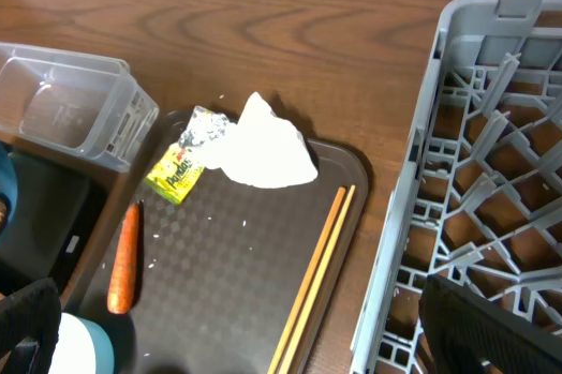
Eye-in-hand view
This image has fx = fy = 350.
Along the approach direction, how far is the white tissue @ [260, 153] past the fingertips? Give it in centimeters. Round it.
30 centimeters.

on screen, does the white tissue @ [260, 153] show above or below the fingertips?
Above.

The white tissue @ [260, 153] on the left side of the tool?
No.

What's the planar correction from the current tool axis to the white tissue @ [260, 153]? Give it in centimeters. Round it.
Right: 2 centimeters; down: 7 centimeters.

